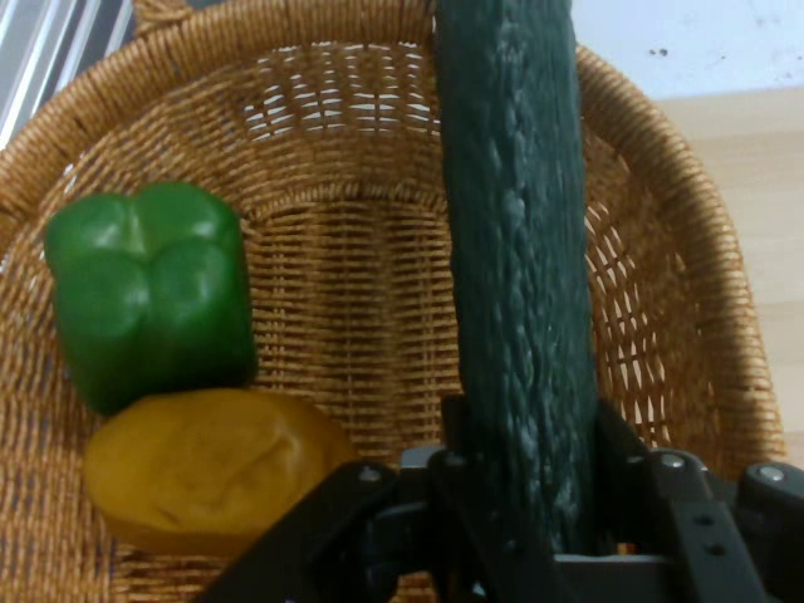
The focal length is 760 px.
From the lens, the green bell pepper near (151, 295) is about 23 centimetres away.
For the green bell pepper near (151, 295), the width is 6 centimetres.
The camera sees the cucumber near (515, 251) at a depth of 15 centimetres.
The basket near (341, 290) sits 31 centimetres from the camera.
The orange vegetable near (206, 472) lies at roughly 23 centimetres from the camera.
